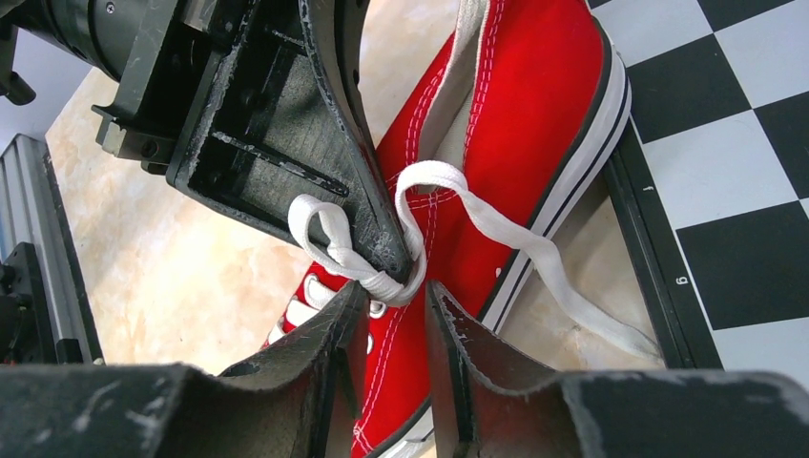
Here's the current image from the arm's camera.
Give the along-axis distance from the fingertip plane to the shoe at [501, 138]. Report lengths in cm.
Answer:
3.7 centimeters
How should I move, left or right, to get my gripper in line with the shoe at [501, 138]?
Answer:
Right
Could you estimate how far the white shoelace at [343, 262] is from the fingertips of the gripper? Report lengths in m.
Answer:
0.021 meters
